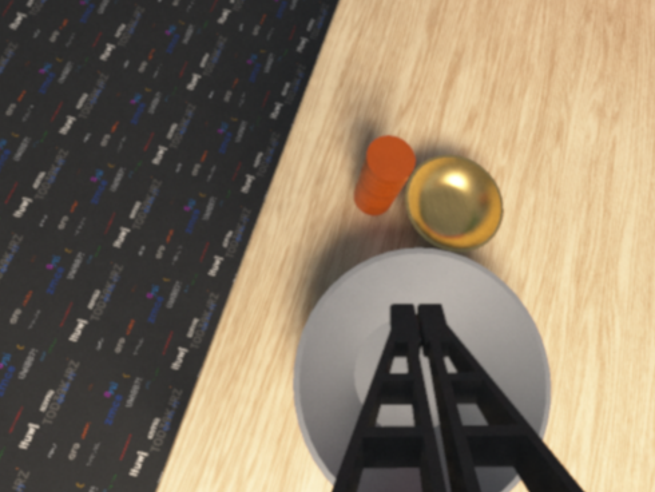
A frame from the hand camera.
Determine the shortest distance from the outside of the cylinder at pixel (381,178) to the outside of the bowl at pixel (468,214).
0.2 inches.
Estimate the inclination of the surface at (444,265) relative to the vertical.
41°.
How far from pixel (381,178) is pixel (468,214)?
4.9 inches.
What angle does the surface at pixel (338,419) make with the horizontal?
47°.
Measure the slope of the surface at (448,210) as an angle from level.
0°.
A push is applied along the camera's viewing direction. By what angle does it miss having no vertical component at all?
74°.
